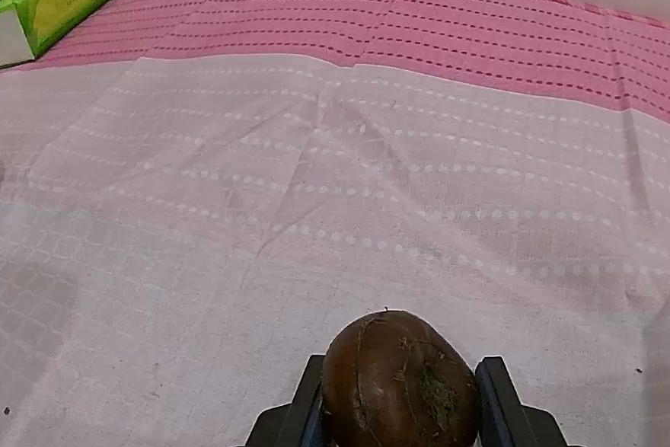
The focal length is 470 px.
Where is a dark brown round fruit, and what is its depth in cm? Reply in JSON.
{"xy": [401, 400], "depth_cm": 9.4}
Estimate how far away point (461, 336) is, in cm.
13.4
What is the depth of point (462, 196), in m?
0.169
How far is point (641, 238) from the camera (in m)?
0.157
